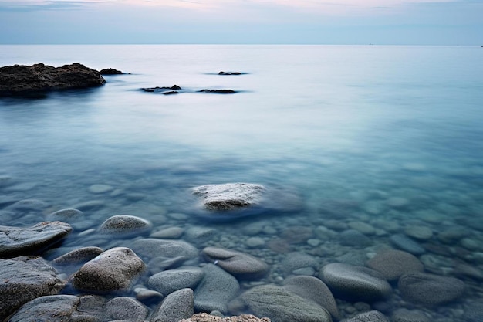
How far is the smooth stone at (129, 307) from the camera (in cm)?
298.4
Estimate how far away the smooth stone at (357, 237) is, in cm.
433.6
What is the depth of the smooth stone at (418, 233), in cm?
449.2
